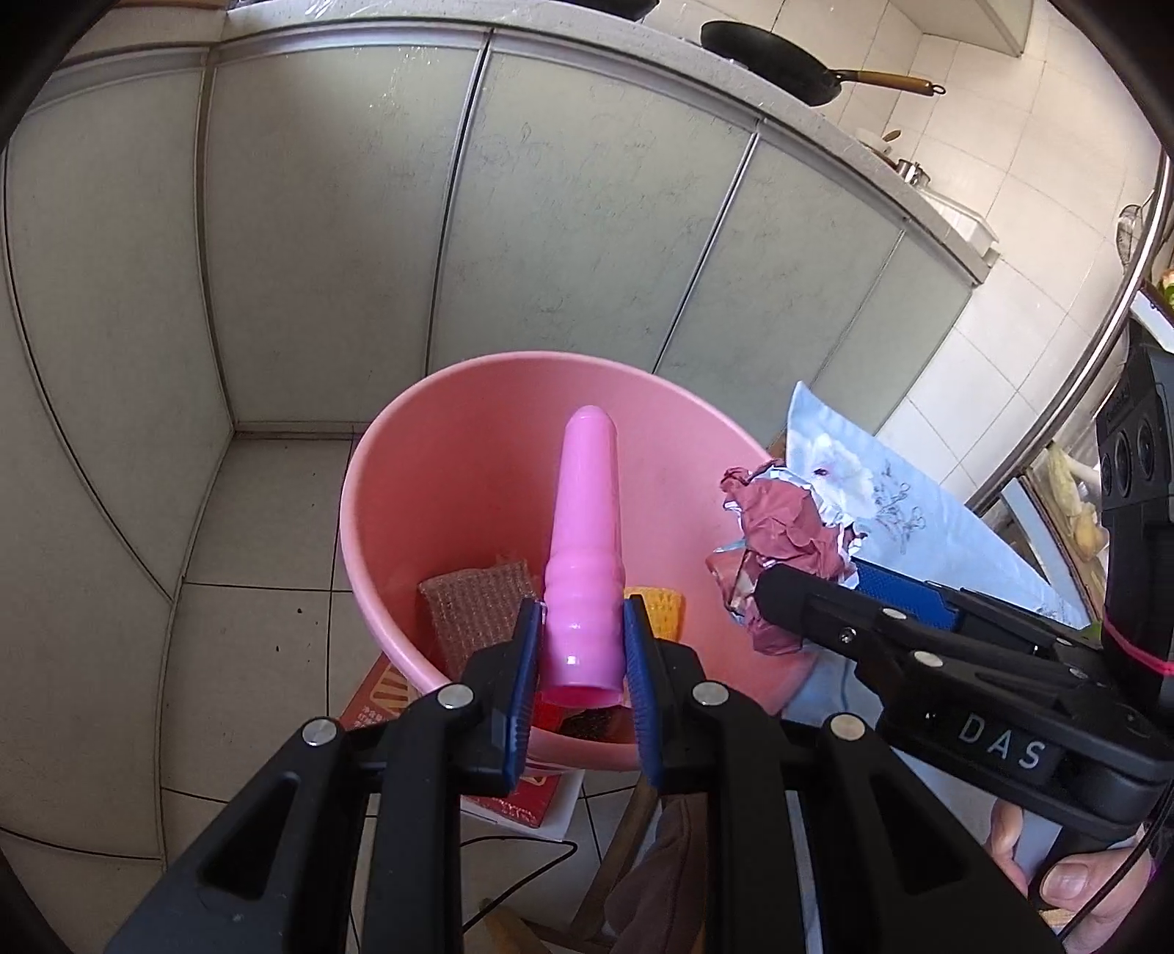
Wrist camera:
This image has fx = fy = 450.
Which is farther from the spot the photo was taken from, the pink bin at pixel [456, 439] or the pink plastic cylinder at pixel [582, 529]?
Farther: the pink bin

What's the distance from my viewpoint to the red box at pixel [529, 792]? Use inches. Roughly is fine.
About 12 inches.

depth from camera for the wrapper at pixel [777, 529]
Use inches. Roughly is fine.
That's 6 inches.

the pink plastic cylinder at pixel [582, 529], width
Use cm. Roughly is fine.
I'd say 2 centimetres.

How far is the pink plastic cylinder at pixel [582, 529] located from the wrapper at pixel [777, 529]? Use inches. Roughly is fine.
Approximately 3 inches.

